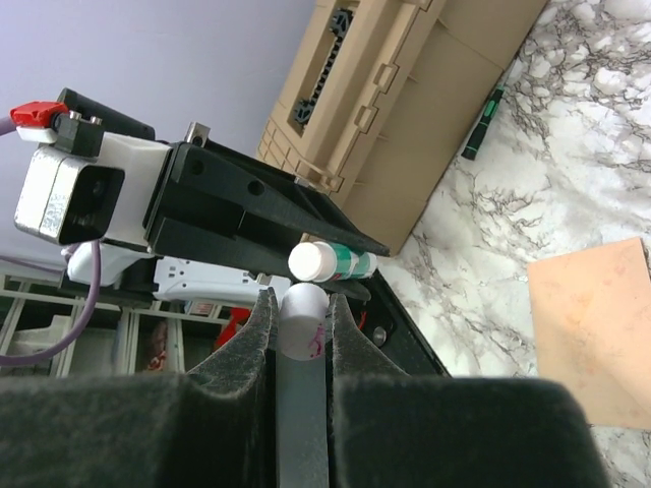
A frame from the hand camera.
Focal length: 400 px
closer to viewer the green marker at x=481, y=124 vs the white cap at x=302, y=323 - The white cap
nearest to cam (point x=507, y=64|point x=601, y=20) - Point x=601, y=20
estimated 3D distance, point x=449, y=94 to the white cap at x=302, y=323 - 466 millimeters
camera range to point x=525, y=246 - 451 millimeters
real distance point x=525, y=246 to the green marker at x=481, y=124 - 184 millimeters
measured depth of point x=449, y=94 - 503 millimeters
